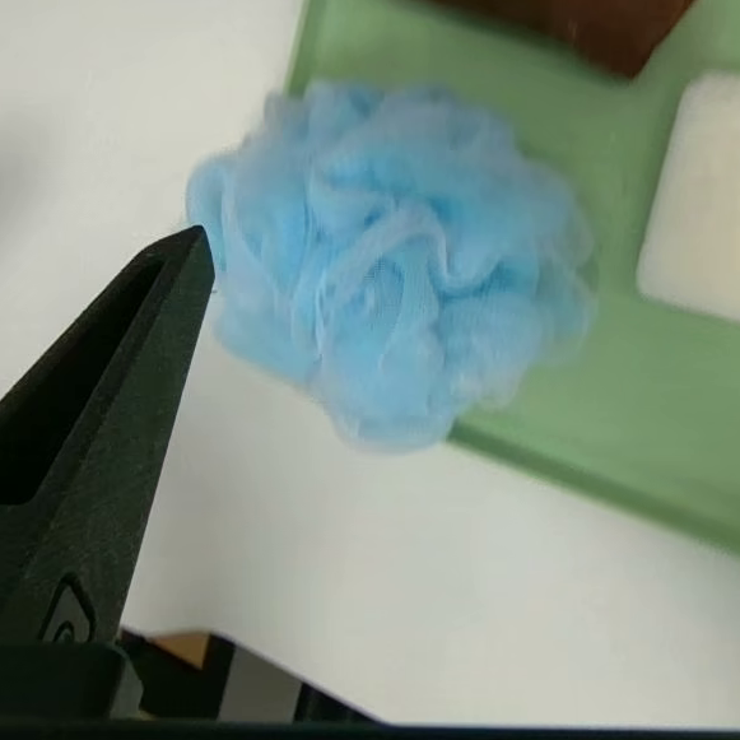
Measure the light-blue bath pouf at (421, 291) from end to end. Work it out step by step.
Real size ~ 12.5 cm
Endpoints: (264, 122), (514, 391)
Size in pixels = sqrt((514 - 264)**2 + (391 - 122)**2) = 367 px
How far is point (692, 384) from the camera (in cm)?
32.2
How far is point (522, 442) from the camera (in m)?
0.349
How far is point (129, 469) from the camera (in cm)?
9.0
